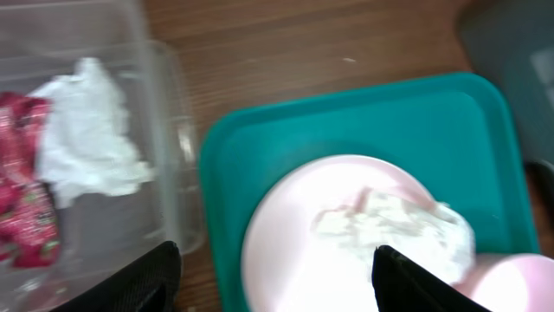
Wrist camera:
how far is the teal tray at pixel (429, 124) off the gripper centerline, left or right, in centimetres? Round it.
right by 15
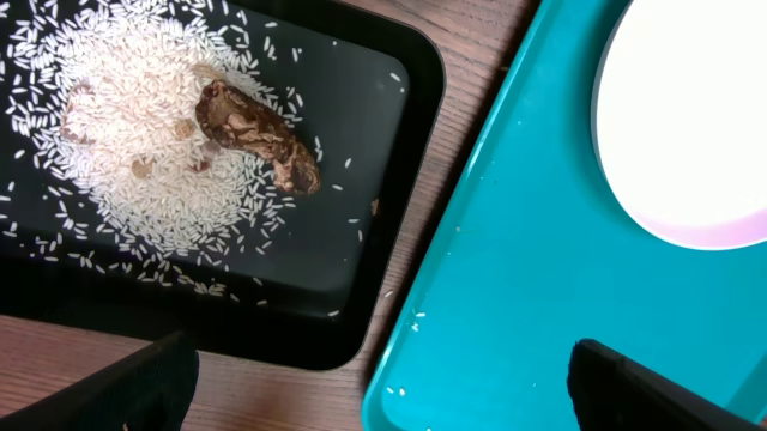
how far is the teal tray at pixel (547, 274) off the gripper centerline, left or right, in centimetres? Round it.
right by 11
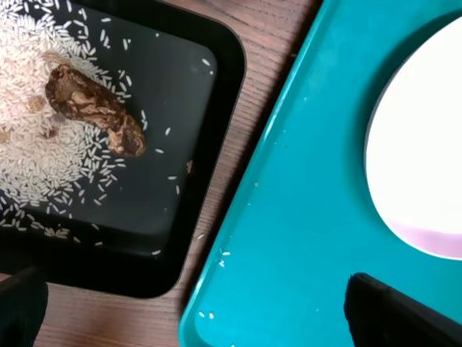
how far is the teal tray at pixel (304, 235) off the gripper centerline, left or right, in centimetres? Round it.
right by 9
